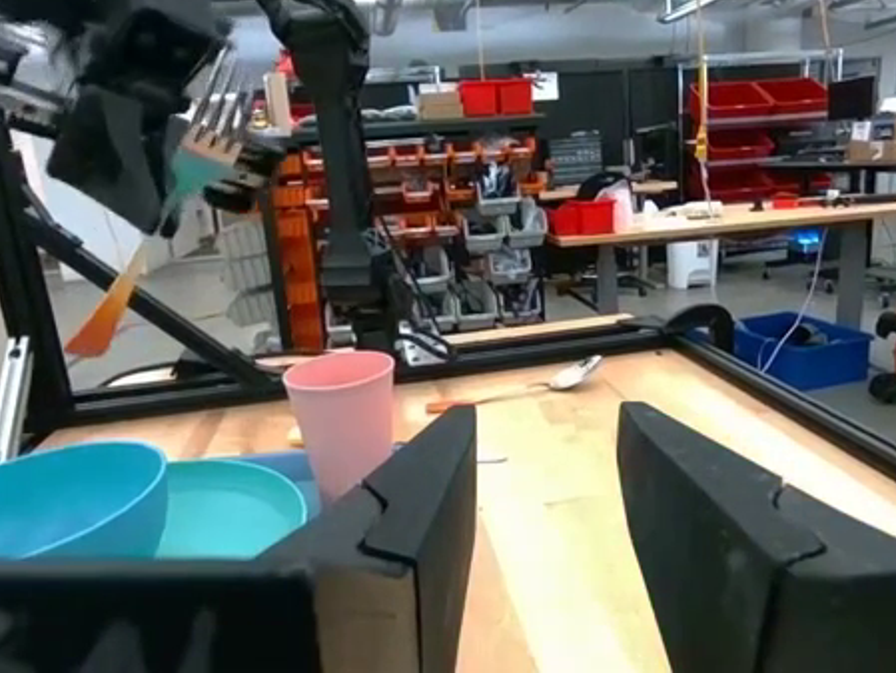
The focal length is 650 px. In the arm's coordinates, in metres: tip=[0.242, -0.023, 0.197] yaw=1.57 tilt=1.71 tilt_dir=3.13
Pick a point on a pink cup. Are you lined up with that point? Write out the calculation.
Pink cup: pixel (340, 424)
Spot straight below the gripper: below the image
Gap right in the image: about -0.122 m
Gap up in the image: about 0.327 m
Image right, in the arm's axes = (cos(yaw), sin(yaw)) = (cos(1.57), sin(1.57)) = (0.001, 1.000)
Image up, in the arm's axes = (-sin(yaw), cos(yaw)) = (-1.000, 0.001)
Move = gap right * image right + gap up * image up = -0.122 * (0.001, 1.000) + 0.327 * (-1.000, 0.001) = (-0.327, -0.122) m
Goal = tip + move = (0.242, -0.023) + (-0.327, -0.122) = (-0.085, -0.145) m
Distance to move = sqrt((-0.327)^2 + (-0.122)^2) = 0.349 m
Lined up (within 0.02 m)? 0.349 >= 0.02, so no
